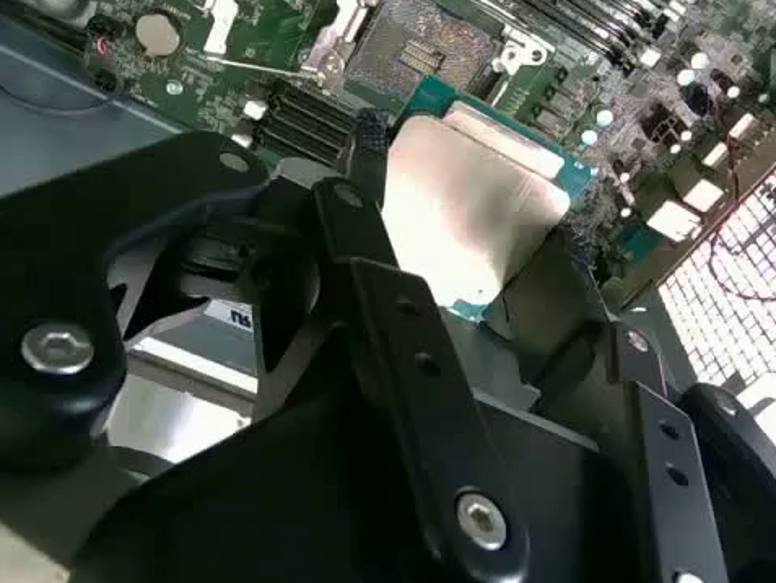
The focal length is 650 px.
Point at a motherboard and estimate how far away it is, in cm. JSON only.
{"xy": [612, 2], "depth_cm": 28.9}
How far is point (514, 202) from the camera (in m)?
0.15
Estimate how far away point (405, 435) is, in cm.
6.7
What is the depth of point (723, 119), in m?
0.32
